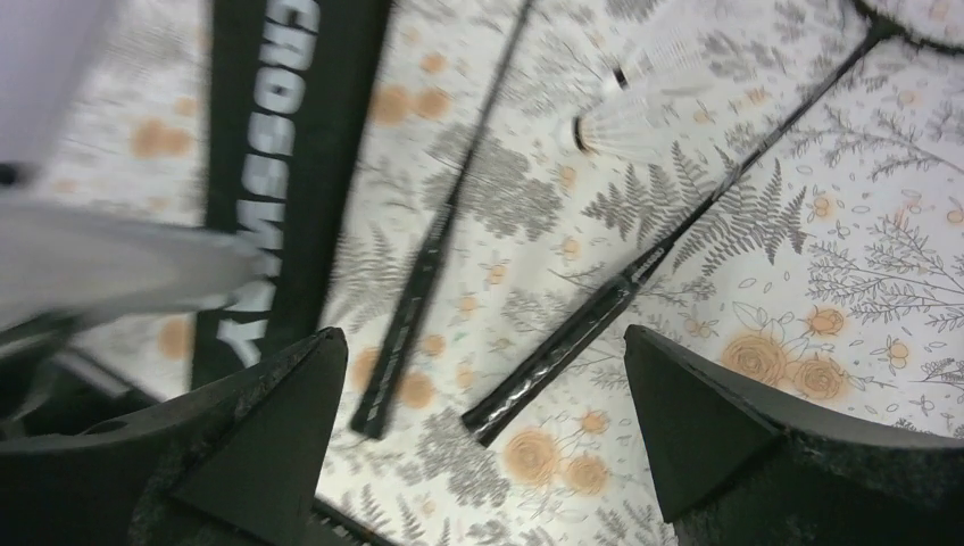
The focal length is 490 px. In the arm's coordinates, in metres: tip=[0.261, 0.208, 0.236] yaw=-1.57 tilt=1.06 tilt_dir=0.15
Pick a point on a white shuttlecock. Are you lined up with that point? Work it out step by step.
White shuttlecock: at (614, 130)
Going straight down, the gripper lands at: (562, 350)
Error right in the image ≈ 0.044 m
Error up in the image ≈ 0.173 m
Image right, in the arm's axes = (cos(yaw), sin(yaw)) = (cos(-1.57), sin(-1.57)) = (0.001, -1.000)
Image up, in the arm's axes = (-sin(yaw), cos(yaw)) = (1.000, 0.001)
Move = error right × image right + error up × image up = 0.044 × (0.001, -1.000) + 0.173 × (1.000, 0.001) = (0.173, -0.044) m
Target = tip + move = (0.261, 0.208) + (0.173, -0.044) = (0.434, 0.164) m
Length of the move = √(0.173² + (-0.044)²) = 0.179 m
Lined up (within 0.02 m)? 0.179 ≥ 0.02, so no
